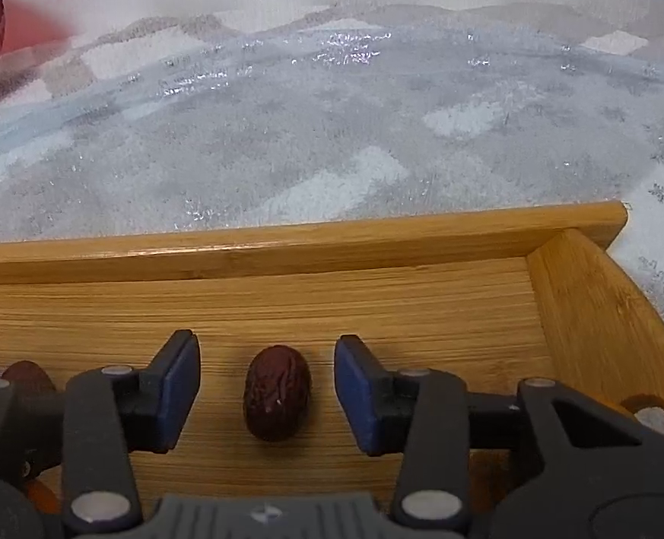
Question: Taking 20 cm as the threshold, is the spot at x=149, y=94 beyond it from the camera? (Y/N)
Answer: Y.

